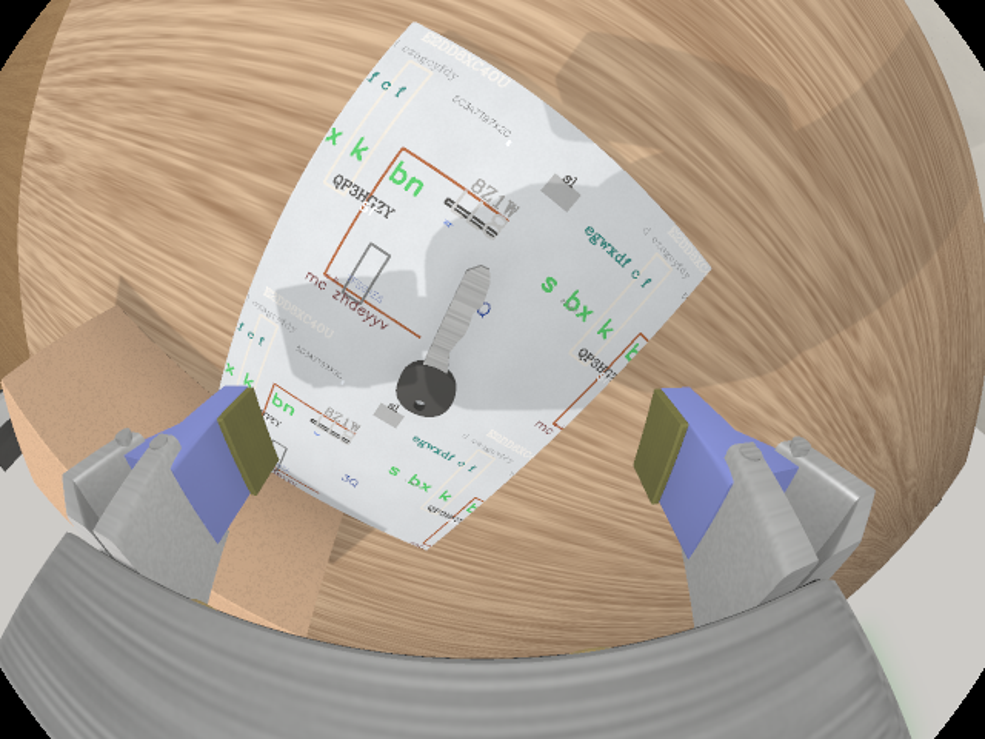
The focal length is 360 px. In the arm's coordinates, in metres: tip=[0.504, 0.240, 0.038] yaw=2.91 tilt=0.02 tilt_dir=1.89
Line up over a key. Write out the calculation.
Key: pixel (434, 370)
Spot straight below the gripper: (454, 364)
Gap right in the image ≈ -0.006 m
Gap up in the image ≈ 0.000 m
Image right, in the arm's axes = (cos(yaw), sin(yaw)) = (cos(2.91), sin(2.91)) = (-0.973, 0.230)
Image up, in the arm's axes = (-sin(yaw), cos(yaw)) = (-0.230, -0.973)
Move = gap right * image right + gap up * image up = -0.006 * (-0.973, 0.230) + 0.000 * (-0.230, -0.973) = (0.006, -0.001) m
Goal = tip + move = (0.504, 0.240) + (0.006, -0.001) = (0.510, 0.239) m
Distance to move = sqrt(0.006^2 + (-0.001)^2) = 0.006 m
Lined up to begin with (within 0.02 m)? 0.006 < 0.02, so yes
